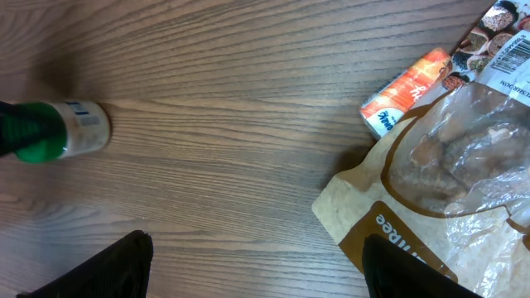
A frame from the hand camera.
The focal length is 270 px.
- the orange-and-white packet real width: 0.024 meters.
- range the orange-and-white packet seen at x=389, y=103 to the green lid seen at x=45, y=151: 0.337 meters.
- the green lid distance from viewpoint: 0.275 meters.
